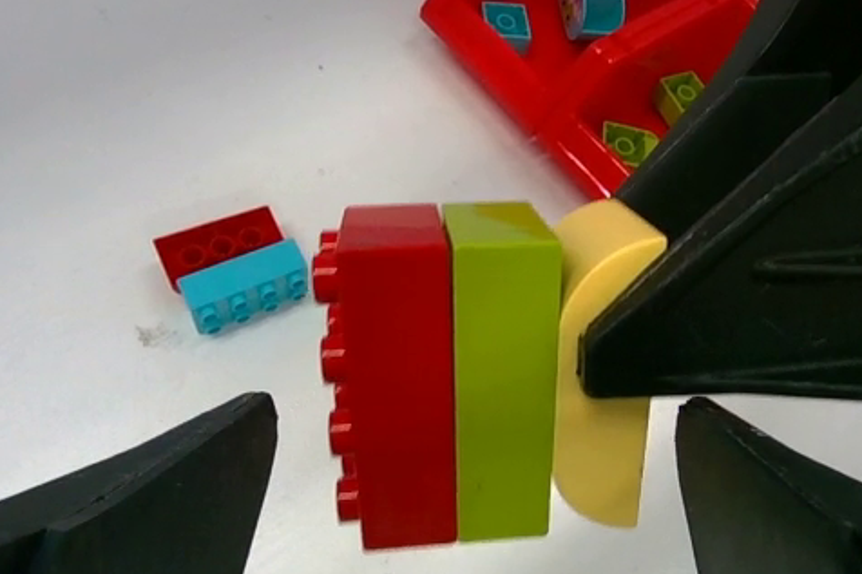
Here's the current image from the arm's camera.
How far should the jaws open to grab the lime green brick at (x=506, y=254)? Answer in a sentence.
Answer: I'd say 0.7 inches.
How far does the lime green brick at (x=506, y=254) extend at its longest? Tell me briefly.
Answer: Maybe 2.6 inches.
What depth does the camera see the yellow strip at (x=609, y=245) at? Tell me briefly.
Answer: Close to 5.1 inches.
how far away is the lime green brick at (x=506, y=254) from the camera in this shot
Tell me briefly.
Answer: 4.7 inches or so.
